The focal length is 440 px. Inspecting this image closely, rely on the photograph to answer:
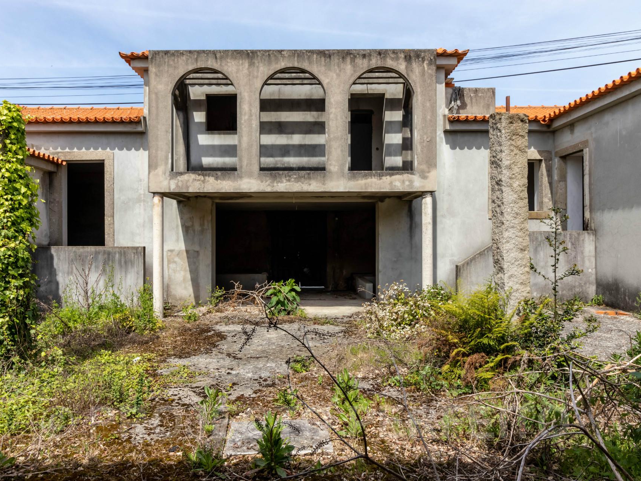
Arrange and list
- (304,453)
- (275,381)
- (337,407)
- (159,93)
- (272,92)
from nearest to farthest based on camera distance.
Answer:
1. (304,453)
2. (337,407)
3. (275,381)
4. (159,93)
5. (272,92)

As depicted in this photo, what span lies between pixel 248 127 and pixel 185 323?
179 inches

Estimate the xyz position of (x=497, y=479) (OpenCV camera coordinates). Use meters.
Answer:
(1.37, 1.85, 3.48)

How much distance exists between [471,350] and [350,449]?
2.32 m

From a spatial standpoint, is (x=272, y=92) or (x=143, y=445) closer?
(x=143, y=445)

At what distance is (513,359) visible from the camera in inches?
190

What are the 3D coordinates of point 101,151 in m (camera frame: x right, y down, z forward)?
(-5.75, -2.34, 11.36)

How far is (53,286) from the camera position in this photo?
10052mm

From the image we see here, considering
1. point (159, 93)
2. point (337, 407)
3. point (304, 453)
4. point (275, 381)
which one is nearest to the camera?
point (304, 453)

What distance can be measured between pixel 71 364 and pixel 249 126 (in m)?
5.97

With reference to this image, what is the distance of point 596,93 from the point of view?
1060 cm

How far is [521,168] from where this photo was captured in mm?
6009

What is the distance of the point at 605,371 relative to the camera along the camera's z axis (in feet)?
10.6

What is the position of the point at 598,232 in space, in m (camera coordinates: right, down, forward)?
(7.06, -0.22, 11.47)

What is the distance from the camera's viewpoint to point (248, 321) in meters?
3.41

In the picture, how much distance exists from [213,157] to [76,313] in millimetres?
5653

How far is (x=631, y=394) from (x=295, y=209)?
1264 cm

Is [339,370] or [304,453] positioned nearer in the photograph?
[304,453]

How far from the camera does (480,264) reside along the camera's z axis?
11.1m

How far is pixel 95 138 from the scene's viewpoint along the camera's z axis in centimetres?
1137

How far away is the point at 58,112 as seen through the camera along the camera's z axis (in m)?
13.0

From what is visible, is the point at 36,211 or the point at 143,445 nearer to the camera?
the point at 143,445

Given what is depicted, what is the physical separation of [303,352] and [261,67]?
633 centimetres
